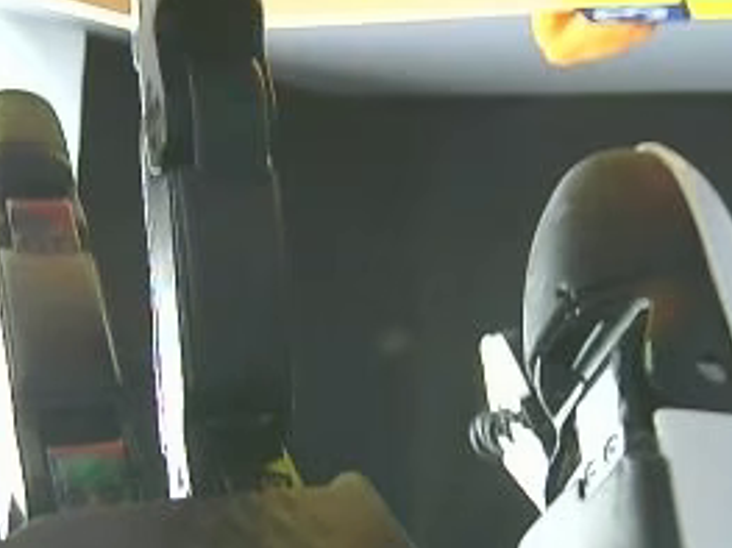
The z-distance from the camera to point (x=335, y=429) is 81.4 centimetres.
The vector from point (x=532, y=196) to point (x=335, y=429) has a length of 27.0 centimetres.
The range from the camera to point (x=491, y=182) is 79.1 centimetres.
The photo places point (x=340, y=243) at a depth of 80.8 centimetres.
